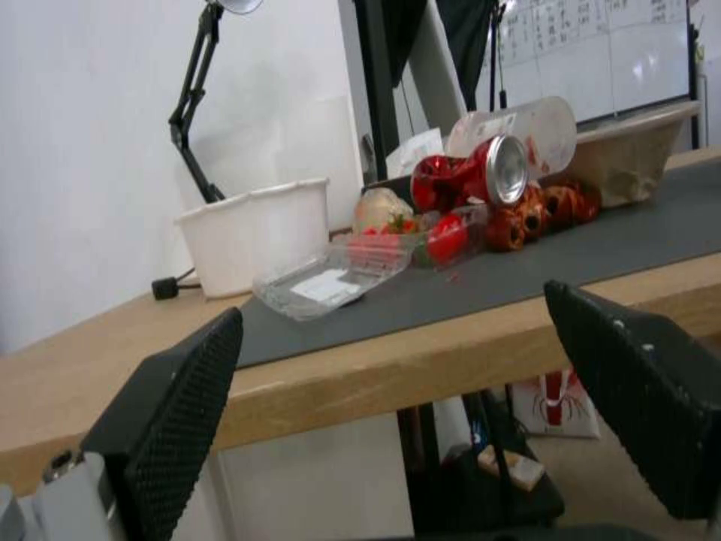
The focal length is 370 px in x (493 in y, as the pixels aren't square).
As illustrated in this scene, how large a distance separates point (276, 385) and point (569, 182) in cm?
37.6

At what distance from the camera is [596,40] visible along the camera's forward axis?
2446mm

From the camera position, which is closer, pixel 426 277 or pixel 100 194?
pixel 426 277

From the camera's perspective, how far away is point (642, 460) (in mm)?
81

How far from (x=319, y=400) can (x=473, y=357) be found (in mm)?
85

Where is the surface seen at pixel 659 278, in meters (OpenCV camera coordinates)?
(0.174, -0.001, 0.214)

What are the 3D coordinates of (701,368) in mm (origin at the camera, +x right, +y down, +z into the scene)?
(67, 13, 72)

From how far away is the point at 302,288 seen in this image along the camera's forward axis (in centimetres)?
39.4

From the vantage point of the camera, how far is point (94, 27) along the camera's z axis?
0.79 m

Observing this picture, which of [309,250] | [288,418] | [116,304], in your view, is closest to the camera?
[288,418]

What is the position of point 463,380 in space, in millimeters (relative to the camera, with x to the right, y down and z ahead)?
(55, 41, 198)

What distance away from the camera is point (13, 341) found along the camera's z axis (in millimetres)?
873

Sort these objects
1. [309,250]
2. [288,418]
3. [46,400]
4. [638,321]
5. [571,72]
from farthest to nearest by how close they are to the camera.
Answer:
[571,72]
[309,250]
[46,400]
[288,418]
[638,321]

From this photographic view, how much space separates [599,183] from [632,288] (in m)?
0.23

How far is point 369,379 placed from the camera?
0.20 metres

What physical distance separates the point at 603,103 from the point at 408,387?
117.85 inches

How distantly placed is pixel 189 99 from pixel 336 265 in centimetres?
46.2

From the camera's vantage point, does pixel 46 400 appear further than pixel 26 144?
No

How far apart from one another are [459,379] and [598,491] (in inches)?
49.26

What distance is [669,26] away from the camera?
96.22 inches

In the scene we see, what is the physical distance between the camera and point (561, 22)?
2.43 metres

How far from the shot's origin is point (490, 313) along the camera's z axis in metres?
0.22

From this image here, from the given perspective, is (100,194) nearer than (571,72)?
Yes
